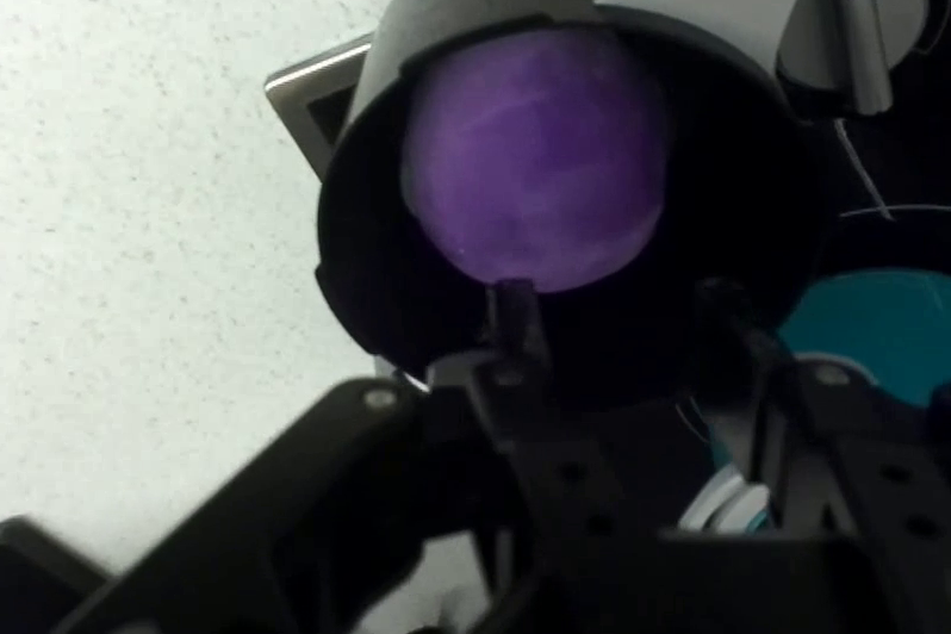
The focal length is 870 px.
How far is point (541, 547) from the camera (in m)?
0.087
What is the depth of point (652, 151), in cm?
21.5
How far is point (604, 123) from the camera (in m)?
0.204
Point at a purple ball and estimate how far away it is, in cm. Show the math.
Position in the image: (539, 129)
Edges: (403, 160), (665, 160)
Size in pixels = 665 − 403 = 262 px
Physical size ≈ 6.5 cm
Depth = focal length × physical size ÷ size in pixels = 870 × 6.5 ÷ 262 = 21.6 cm
